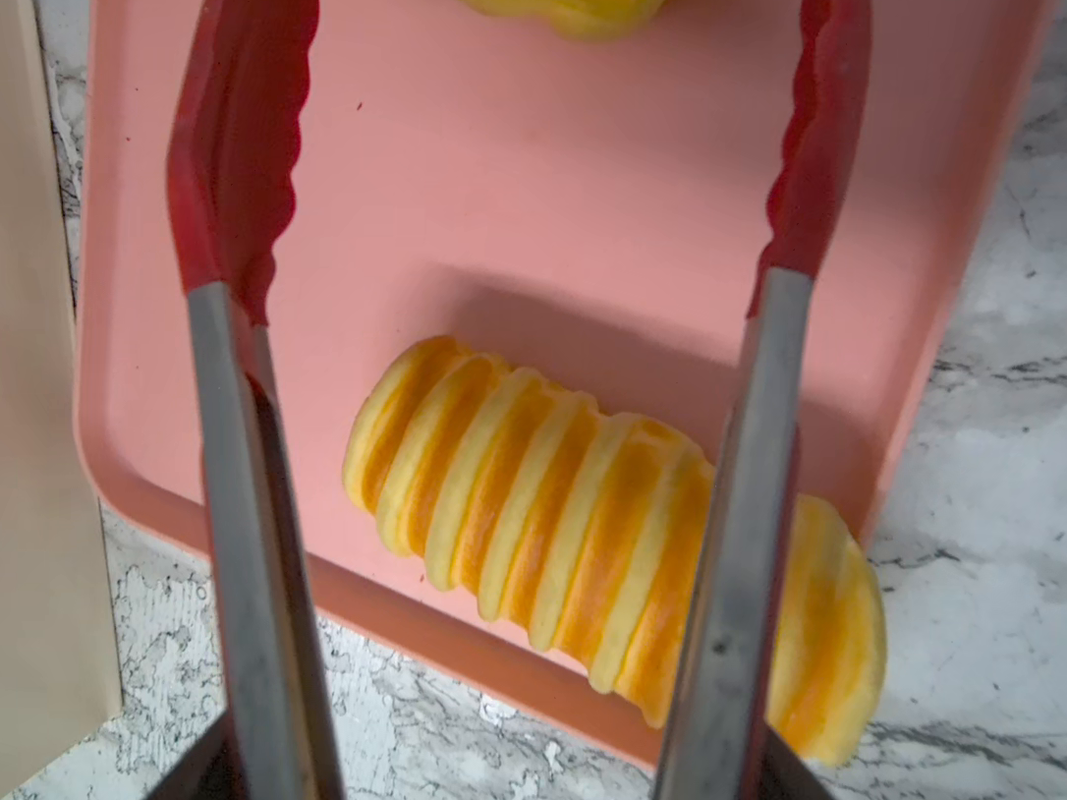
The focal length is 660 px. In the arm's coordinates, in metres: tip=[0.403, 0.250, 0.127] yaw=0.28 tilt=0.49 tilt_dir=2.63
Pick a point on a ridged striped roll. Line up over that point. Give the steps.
Ridged striped roll: at (543, 498)
Where the gripper would land: (583, 559)
Gap right in the picture ~ -0.010 m
Gap up in the picture ~ 0.012 m
Picture right, in the arm's axes = (cos(yaw), sin(yaw)) = (cos(0.28), sin(0.28)) = (0.961, 0.276)
Picture up, in the arm's axes = (-sin(yaw), cos(yaw)) = (-0.276, 0.961)
Move = gap right * picture right + gap up * picture up = -0.010 * (0.961, 0.276) + 0.012 * (-0.276, 0.961) = (-0.013, 0.009) m
Target = tip + move = (0.403, 0.250) + (-0.013, 0.009) = (0.390, 0.259) m
Length of the move = sqrt((-0.013)**2 + 0.009**2) = 0.016 m
Lined up to begin with (within 0.02 m)? 0.016 < 0.02, so yes
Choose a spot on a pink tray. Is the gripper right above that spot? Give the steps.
Pink tray: at (536, 179)
Where the gripper would land: (583, 559)
Gap right in the picture ~ -0.024 m
Gap up in the picture ~ 0.088 m
Picture right, in the arm's axes = (cos(yaw), sin(yaw)) = (cos(0.28), sin(0.28)) = (0.961, 0.276)
Picture up, in the arm's axes = (-sin(yaw), cos(yaw)) = (-0.276, 0.961)
Move = gap right * picture right + gap up * picture up = -0.024 * (0.961, 0.276) + 0.088 * (-0.276, 0.961) = (-0.047, 0.078) m
Target = tip + move = (0.403, 0.250) + (-0.047, 0.078) = (0.356, 0.328) m
Length of the move = sqrt((-0.047)**2 + 0.078**2) = 0.091 m
Lined up (within 0.02 m)? 0.091 >= 0.02, so no
